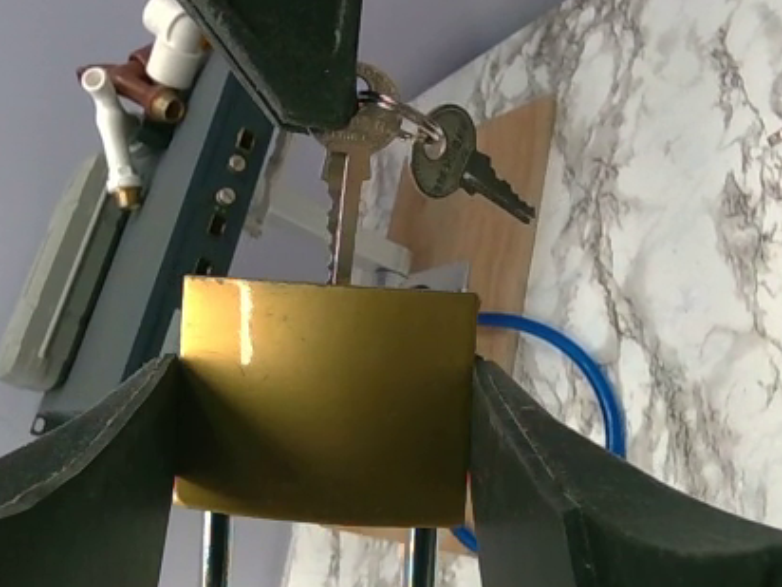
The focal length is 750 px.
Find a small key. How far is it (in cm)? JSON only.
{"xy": [450, 164], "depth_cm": 15.6}
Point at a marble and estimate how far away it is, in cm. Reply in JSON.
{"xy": [765, 304], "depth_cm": 49.0}
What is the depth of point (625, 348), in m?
0.56
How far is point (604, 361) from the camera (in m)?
0.58
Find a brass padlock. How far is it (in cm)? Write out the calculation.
Pixel: (331, 390)
Edges: (317, 520), (331, 287)
Span in pixels = sqrt((331 - 317)**2 + (520 - 287)**2) = 233 px
True span ~ 4.4 cm
Distance = focal length * true span / span in pixels = 750 * 4.4 / 233 = 14.2 cm
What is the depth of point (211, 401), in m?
0.14
